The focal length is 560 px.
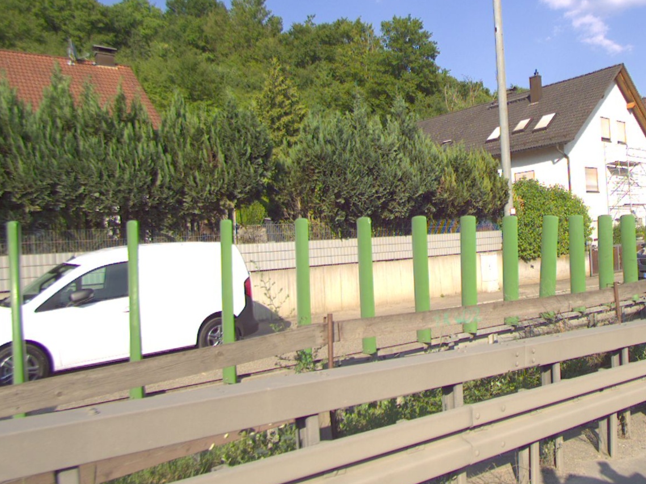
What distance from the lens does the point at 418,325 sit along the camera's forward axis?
37.0ft

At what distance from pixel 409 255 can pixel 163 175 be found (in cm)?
705

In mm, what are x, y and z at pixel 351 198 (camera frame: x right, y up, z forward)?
(735, 1033, 13832)

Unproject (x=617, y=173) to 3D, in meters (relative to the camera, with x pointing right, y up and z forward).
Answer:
(16.43, 3.70, 29.68)

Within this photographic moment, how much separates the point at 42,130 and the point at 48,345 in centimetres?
445

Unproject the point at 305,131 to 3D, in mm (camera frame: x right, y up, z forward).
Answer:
(-382, 2574, 13863)

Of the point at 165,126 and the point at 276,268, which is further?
the point at 276,268

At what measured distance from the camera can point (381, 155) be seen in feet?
46.0

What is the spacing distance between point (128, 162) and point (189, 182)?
1.20m

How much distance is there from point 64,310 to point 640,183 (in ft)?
106

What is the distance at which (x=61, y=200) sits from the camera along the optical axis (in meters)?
10.6

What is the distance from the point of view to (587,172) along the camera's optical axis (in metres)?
27.7

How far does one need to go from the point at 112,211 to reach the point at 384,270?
6877 millimetres

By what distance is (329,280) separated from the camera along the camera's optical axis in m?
14.1

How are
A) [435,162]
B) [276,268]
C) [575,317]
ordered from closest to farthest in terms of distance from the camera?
[575,317] → [276,268] → [435,162]

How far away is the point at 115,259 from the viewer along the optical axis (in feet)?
29.7

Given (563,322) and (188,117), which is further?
(188,117)

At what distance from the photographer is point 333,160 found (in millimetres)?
13433

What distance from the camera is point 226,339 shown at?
30.5 feet

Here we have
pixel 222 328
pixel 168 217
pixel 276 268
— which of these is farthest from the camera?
pixel 276 268

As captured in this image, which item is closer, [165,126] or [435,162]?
[165,126]

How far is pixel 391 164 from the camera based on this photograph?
552 inches

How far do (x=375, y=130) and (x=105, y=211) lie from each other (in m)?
6.43
